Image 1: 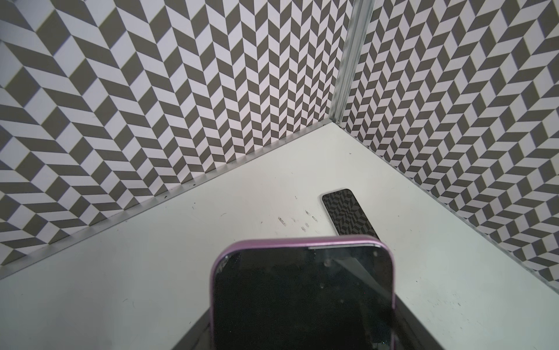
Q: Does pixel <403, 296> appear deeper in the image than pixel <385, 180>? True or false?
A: false
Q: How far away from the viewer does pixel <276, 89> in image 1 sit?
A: roughly 41.9 centimetres
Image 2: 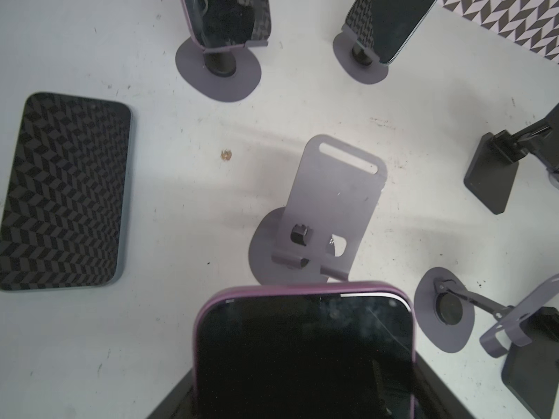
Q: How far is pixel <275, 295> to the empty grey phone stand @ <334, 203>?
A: roughly 10.8 centimetres
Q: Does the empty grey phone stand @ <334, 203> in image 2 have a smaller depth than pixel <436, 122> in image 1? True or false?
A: true
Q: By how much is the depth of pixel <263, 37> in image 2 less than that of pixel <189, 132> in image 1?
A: 12.8 centimetres
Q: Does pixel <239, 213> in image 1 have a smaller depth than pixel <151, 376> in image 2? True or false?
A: false
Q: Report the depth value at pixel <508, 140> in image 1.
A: roughly 34.9 centimetres
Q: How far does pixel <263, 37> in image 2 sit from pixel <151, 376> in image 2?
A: roughly 28.4 centimetres
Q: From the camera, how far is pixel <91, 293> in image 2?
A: roughly 18.8 centimetres
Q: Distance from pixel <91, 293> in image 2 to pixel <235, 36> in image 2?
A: roughly 23.0 centimetres
